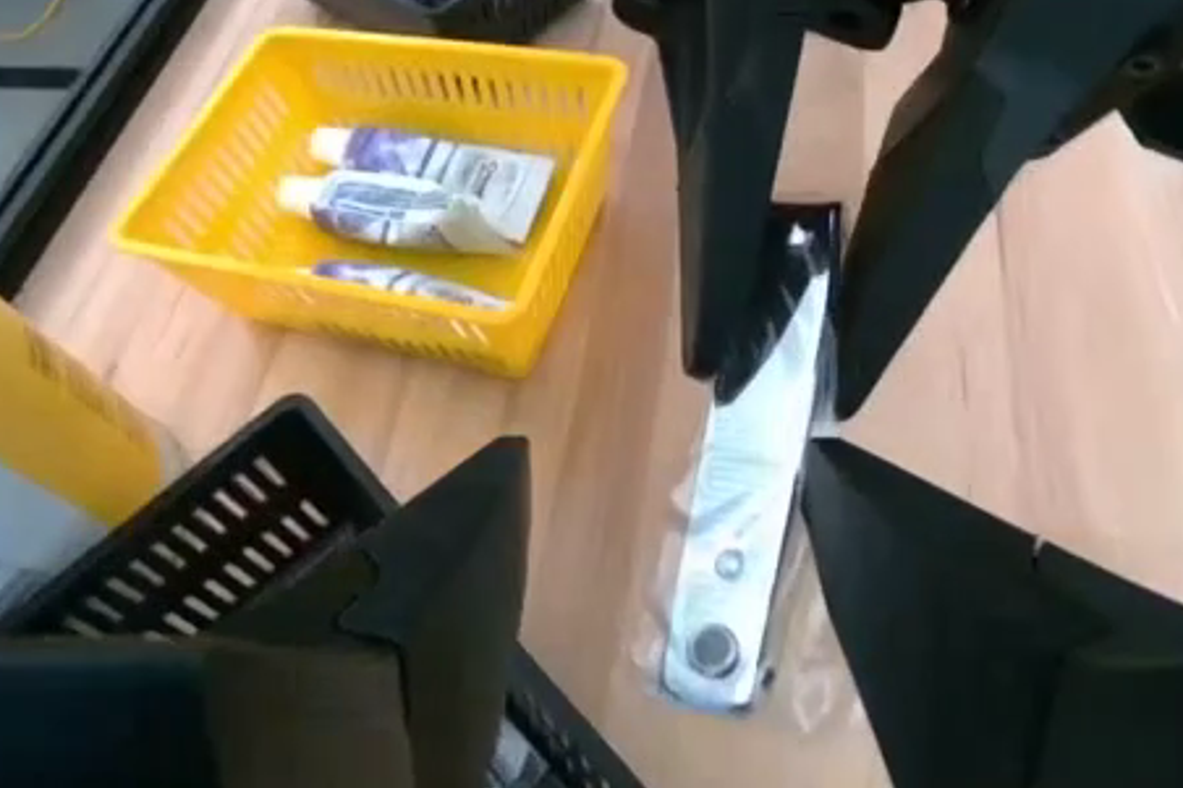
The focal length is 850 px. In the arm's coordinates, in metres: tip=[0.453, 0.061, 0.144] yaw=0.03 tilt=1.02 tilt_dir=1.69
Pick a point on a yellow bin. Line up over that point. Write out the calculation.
Yellow bin: at (527, 100)
Spot straight below the gripper: (720, 741)
Gap right in the picture ≈ -0.050 m
Gap up in the picture ≈ 0.209 m
Picture right, in the arm's axes = (cos(yaw), sin(yaw)) = (cos(0.03), sin(0.03)) = (1.000, 0.030)
Picture up, in the arm's axes = (-sin(yaw), cos(yaw)) = (-0.030, 1.000)
Move = gap right × picture right + gap up × picture up = -0.050 × (1.000, 0.030) + 0.209 × (-0.030, 1.000) = (-0.056, 0.207) m
Goal = tip + move = (0.453, 0.061) + (-0.056, 0.207) = (0.397, 0.268) m
Length of the move = √((-0.056)² + 0.207²) = 0.214 m
Lined up already (within 0.02 m)? 0.214 ≥ 0.02, so no
